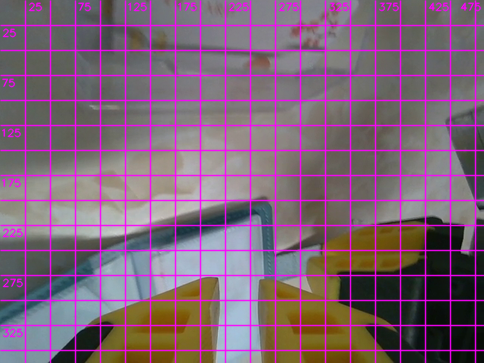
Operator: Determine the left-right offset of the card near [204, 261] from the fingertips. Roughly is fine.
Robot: 18 mm to the left or so.
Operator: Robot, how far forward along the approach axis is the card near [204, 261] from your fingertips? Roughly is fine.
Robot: That'd be 50 mm.
